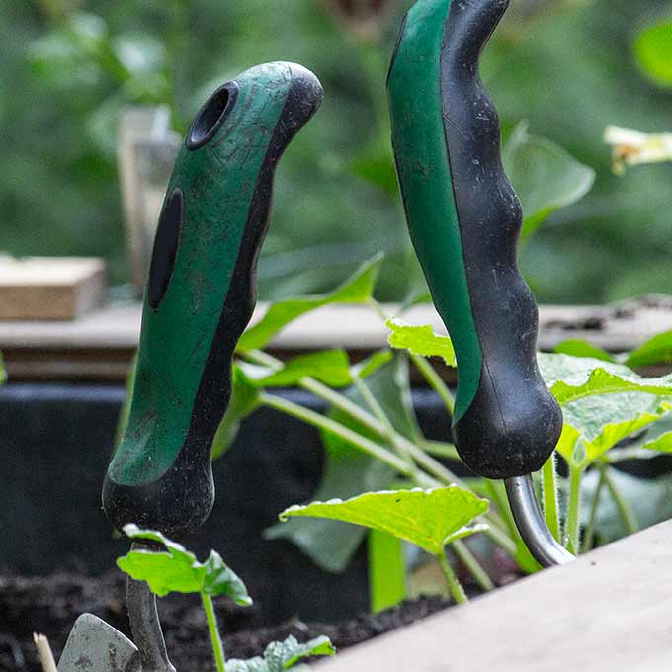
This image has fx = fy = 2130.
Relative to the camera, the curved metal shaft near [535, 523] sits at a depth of 60 cm.
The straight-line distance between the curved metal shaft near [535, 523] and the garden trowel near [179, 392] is 11 cm.
